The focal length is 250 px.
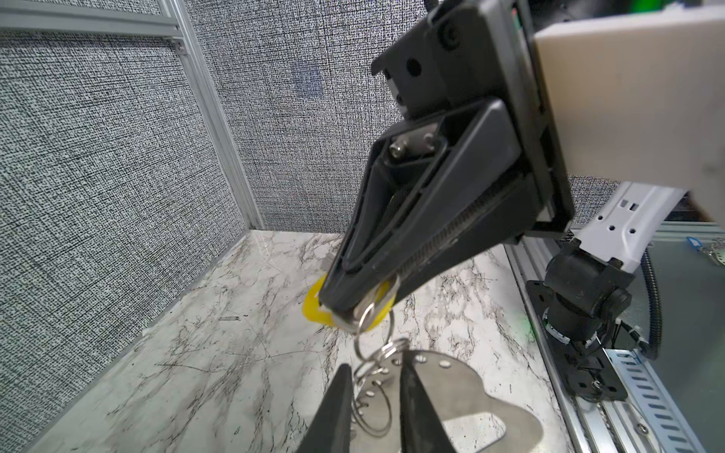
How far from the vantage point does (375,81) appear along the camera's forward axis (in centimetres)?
55.4

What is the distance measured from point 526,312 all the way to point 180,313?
2.212ft

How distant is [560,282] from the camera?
352 millimetres

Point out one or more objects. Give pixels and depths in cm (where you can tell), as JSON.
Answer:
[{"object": "oval cut-out", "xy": [444, 363]}, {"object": "yellow plastic tag", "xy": [314, 308], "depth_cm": 9.8}]

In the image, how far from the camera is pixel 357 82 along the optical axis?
0.562 m

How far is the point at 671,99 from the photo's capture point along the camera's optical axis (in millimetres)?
64

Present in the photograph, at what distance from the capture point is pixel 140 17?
47.5 cm

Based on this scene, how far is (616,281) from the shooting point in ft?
1.020

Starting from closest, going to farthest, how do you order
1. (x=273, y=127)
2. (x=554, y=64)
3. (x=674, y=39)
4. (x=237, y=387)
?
1. (x=674, y=39)
2. (x=554, y=64)
3. (x=237, y=387)
4. (x=273, y=127)

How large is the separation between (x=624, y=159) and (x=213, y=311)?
24.39 inches

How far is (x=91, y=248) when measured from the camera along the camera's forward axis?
0.445 metres

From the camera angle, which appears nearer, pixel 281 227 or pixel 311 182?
pixel 311 182

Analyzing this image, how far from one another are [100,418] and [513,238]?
1.932ft

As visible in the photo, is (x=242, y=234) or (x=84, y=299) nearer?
(x=84, y=299)

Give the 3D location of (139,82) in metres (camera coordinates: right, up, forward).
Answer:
(-0.463, 0.279, 0.500)

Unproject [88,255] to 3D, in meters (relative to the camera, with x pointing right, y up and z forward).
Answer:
(-0.496, -0.035, 0.440)

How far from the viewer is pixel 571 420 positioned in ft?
1.049

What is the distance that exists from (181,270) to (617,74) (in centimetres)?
75.3
